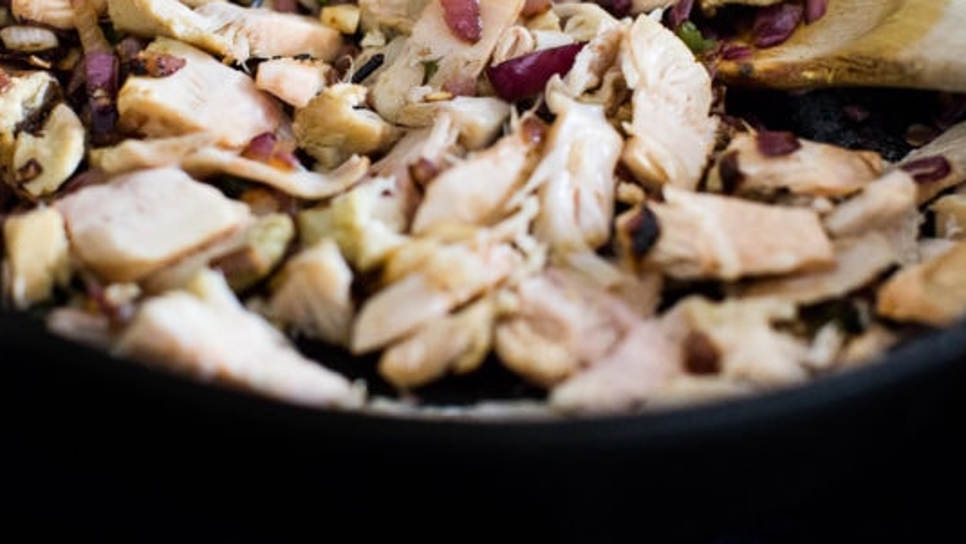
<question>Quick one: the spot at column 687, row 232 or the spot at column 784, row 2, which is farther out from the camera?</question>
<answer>spot at column 784, row 2</answer>
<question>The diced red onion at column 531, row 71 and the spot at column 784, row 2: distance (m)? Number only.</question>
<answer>0.070</answer>
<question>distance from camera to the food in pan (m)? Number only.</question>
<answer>0.413</answer>
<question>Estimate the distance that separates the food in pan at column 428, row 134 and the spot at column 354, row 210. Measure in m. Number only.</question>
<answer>0.031</answer>
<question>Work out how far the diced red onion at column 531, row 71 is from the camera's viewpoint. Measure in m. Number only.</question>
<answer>0.428</answer>
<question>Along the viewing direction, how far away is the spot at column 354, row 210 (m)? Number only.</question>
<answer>0.391</answer>
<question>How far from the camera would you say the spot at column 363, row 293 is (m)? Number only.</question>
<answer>0.394</answer>
